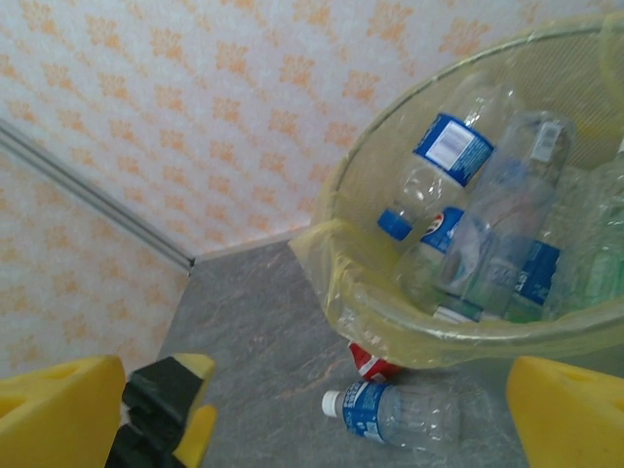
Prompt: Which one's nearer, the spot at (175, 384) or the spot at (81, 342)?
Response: the spot at (175, 384)

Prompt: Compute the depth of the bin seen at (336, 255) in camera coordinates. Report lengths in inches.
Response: ~10.9 inches

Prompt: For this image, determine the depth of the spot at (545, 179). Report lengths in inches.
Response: ~10.5 inches

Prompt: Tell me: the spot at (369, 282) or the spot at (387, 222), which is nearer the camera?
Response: the spot at (369, 282)

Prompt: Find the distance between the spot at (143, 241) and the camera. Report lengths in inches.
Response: ~36.8 inches

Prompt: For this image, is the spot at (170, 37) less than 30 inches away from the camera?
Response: yes

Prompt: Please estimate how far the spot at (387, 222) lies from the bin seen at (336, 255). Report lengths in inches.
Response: ~3.7 inches

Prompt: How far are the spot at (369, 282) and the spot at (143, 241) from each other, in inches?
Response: ~32.2 inches

